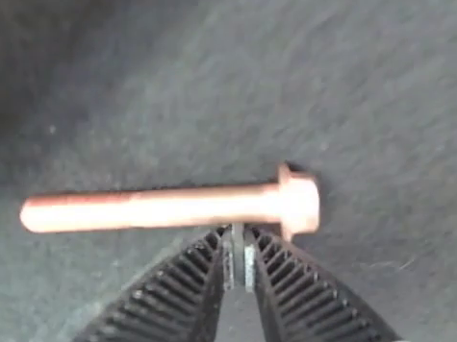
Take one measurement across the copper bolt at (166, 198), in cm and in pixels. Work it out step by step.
Real size ≈ 7.7 cm
Edges: (49, 195), (318, 203)
Apparent size = √((318 - 49)² + (203 - 195)²) = 269 px
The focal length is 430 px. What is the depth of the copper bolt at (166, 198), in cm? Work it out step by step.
Depth = focal length × real size / apparent size = 430 × 7.7 / 269 = 12.3 cm
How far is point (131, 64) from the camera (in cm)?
10.4
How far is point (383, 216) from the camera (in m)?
0.141
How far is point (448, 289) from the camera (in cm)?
16.6
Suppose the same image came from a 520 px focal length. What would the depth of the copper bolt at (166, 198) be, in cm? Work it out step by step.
Depth = focal length × real size / apparent size = 520 × 7.7 / 269 = 14.9 cm
